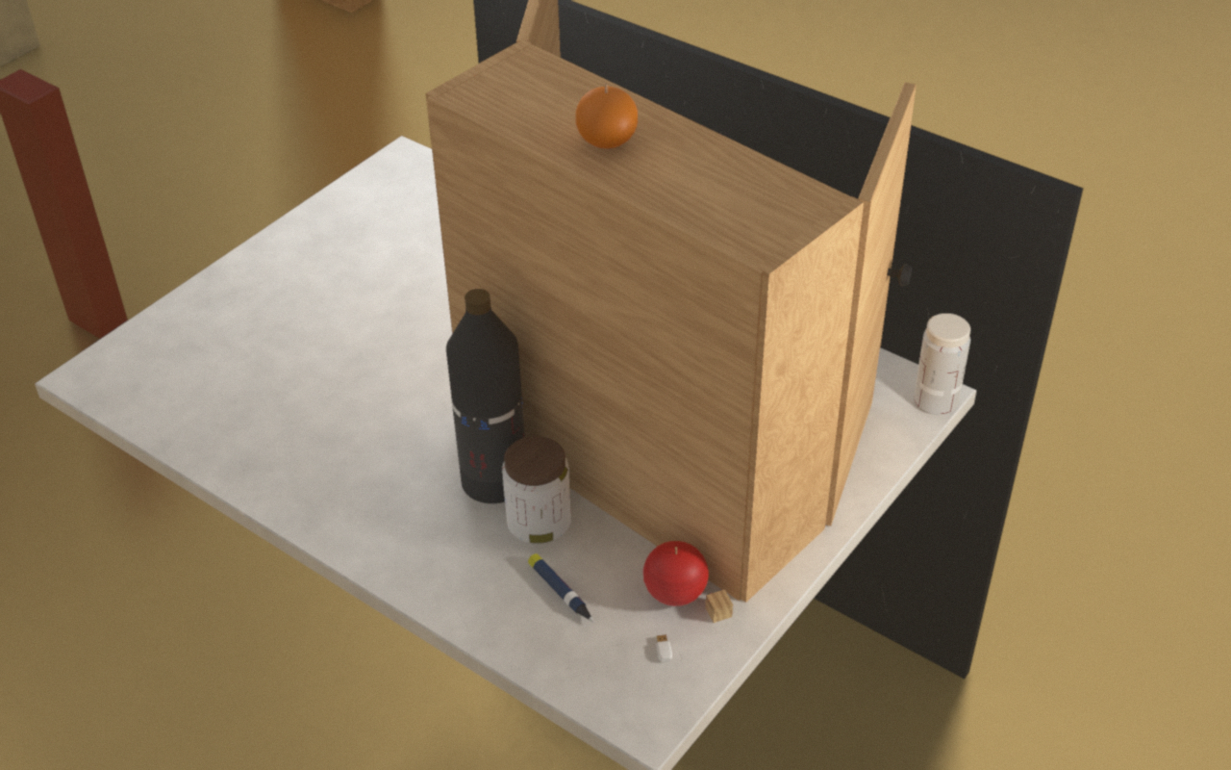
The distance from the camera to the plug at 664,649 is 1.82 m.
distance from the jar at 537,489 to the bottle at 484,397 is roughly 0.13 m
Of the bottle at 484,397 and the spot at pixel 791,23, nearest the camera position is the bottle at 484,397.
From the viewpoint of this photo, the spot at pixel 709,170 is 1.67 m away.
The jar at 537,489 lies at roughly 1.88 m from the camera.
The spot at pixel 791,23 lies at a distance from the plug at 664,649 of about 3.18 m.
Measured in 3D, the distance from the spot at pixel 533,525 to the spot at pixel 933,410 is 0.58 m.
A straight line from the spot at pixel 709,170 to the spot at pixel 877,354 would be 0.50 m long.
